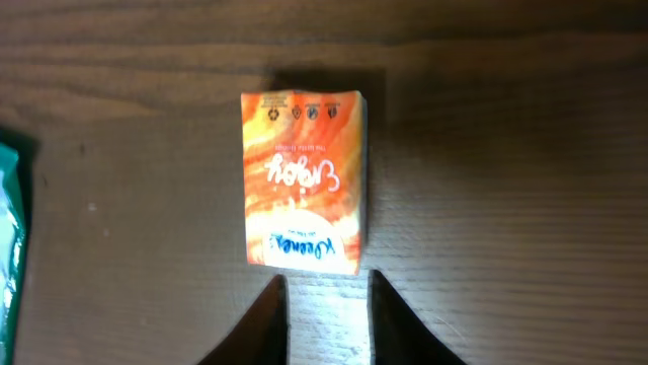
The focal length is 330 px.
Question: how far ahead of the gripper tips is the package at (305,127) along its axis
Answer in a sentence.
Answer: For the fingertips to be even with the package at (305,127), the arm must advance 2.2in.

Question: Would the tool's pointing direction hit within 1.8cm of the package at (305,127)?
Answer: No

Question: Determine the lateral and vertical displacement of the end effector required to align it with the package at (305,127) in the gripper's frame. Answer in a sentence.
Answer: To center the package at (305,127) on the tool axis, the gripper moves 0.3in left and 1.4in up.

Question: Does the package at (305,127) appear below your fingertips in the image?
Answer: No.

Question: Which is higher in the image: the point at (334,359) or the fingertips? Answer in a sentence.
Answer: In the image, the fingertips appear higher than the point at (334,359).

